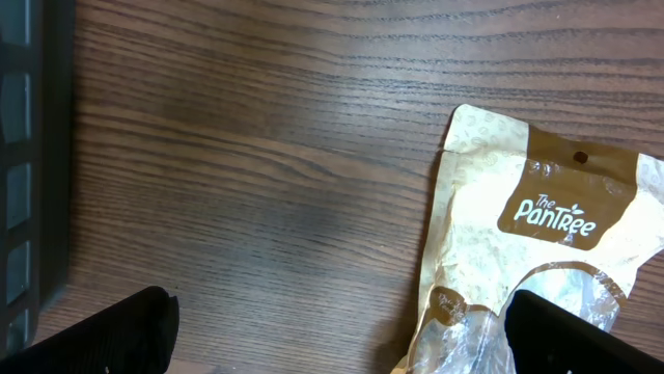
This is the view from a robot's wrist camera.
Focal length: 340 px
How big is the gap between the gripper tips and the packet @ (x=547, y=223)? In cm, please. 16.1 cm
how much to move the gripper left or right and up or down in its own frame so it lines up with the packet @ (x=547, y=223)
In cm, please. 12.5 cm to the right, 3.2 cm down
